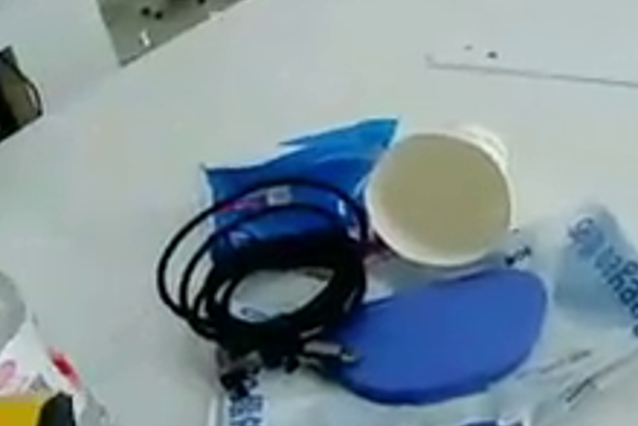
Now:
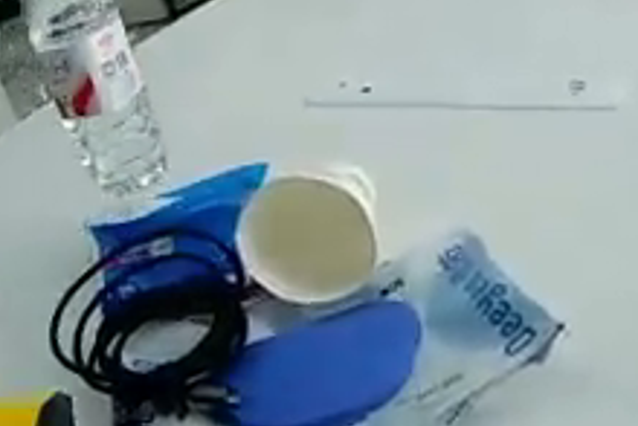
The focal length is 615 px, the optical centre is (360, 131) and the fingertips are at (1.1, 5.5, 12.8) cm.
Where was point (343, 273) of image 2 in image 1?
[474, 237]
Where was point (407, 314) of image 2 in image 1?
[533, 285]
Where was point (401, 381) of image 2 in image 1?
[524, 353]
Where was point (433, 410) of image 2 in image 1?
[556, 385]
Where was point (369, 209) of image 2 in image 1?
[506, 173]
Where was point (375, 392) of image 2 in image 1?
[496, 362]
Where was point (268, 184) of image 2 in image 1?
[402, 139]
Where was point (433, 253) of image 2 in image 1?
[563, 225]
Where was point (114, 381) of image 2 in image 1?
[220, 328]
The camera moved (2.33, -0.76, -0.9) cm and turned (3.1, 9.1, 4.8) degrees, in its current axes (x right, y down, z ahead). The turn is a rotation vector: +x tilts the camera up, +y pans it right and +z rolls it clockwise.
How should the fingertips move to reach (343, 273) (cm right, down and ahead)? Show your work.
Same point in image 1: (474, 237)
Lens distortion: small
Without the rotation = (474, 237) rotated by (-3.1, -9.1, -4.8) degrees = (386, 264)
Disparity in x = 386 - 343 = 43 px
Pixels from centre = 386 - 360 = 26 px
Depth = (focal length * move right - pixels from centre * move ahead) / disparity = (615 * 2.33 - 26 * (-0.9)) / 43 = (1432.95 - (-23.4)) / 43 = 1456.35 / 43 = 33.9 cm
Right of the camera: about -1.0 cm
Down from the camera: about 8.0 cm
From the fingertips = (right, down, depth) - fingertips = (-1.0, 8.0, 33.9) - (1.1, 5.5, 12.8) = (-2.1, 2.5, 21.1) cm
Between the fingers? no
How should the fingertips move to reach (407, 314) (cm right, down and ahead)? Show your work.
Same point in image 1: (533, 285)
Lens distortion: too large to triangulate
Depth by eye: about 31.8 cm
Right of the camera: about 2.5 cm
Down from the camera: about 9.8 cm
From the fingertips = (right, down, depth) - fingertips = (2.5, 9.8, 31.8) - (1.1, 5.5, 12.8) = (1.4, 4.3, 19.0) cm
Between the fingers? no
